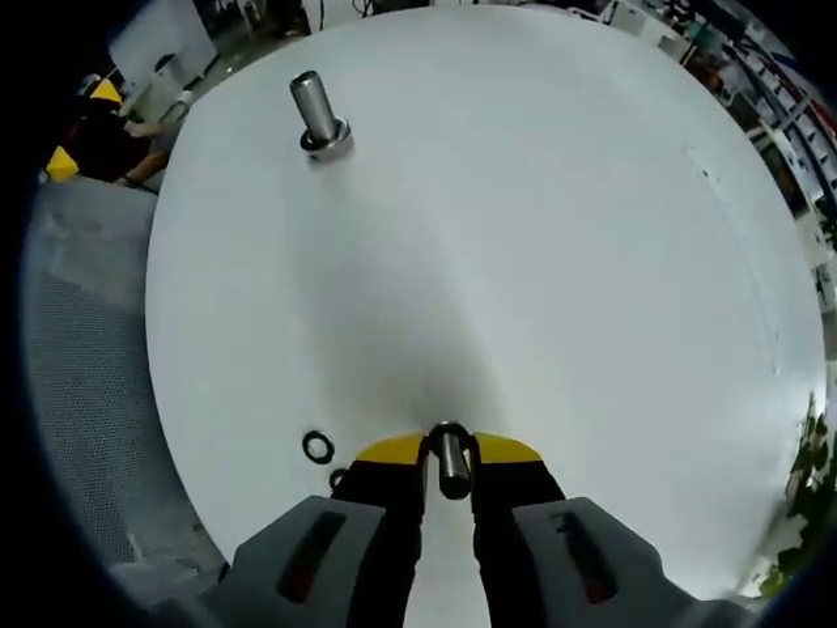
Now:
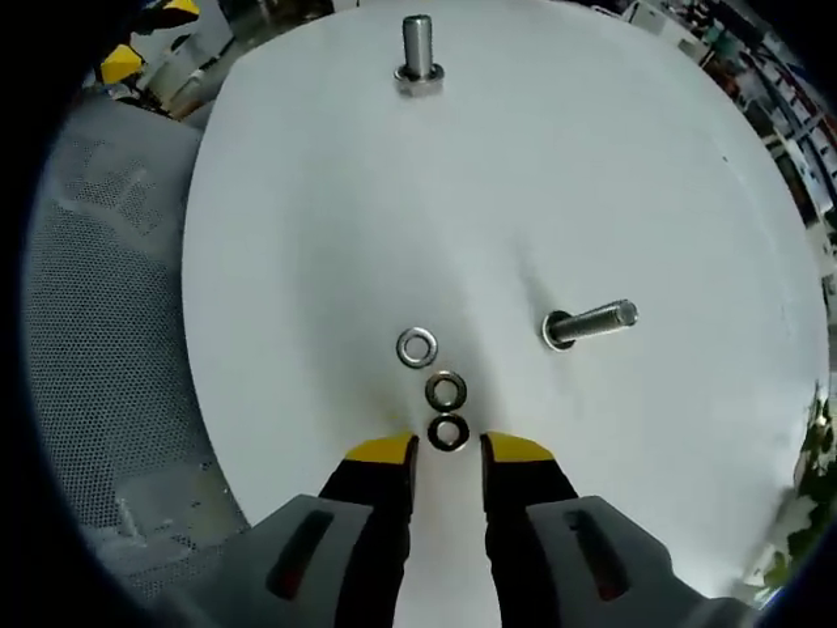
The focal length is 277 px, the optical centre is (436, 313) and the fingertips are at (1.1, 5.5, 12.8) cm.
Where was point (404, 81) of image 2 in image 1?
[310, 149]
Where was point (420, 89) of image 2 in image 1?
[327, 154]
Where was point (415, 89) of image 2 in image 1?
[322, 155]
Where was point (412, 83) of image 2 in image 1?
[318, 149]
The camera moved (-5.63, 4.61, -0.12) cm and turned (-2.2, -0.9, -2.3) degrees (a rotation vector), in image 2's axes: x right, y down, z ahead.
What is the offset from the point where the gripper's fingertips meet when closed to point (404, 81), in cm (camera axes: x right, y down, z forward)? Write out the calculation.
In image 1: (310, 149)
Lens distortion: too large to triangulate
Depth by eye ≈ 14.6 cm
Right of the camera ≈ -2.3 cm
Down from the camera ≈ -16.6 cm
From the fingertips = (right, down, depth) - fingertips = (-2.3, -16.6, 14.6) - (1.1, 5.5, 12.8) = (-3.4, -22.1, 1.8) cm
Would closing now pinch that exact spot? no
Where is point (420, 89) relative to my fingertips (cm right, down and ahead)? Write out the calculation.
In image 1: (327, 154)
Lens distortion: too large to triangulate
Depth by eye ≈ 15.4 cm
Right of the camera ≈ -1.2 cm
Down from the camera ≈ -16.4 cm
From the fingertips = (right, down, depth) - fingertips = (-1.2, -16.4, 15.4) - (1.1, 5.5, 12.8) = (-2.3, -21.9, 2.6) cm
Would closing now pinch that exact spot? no
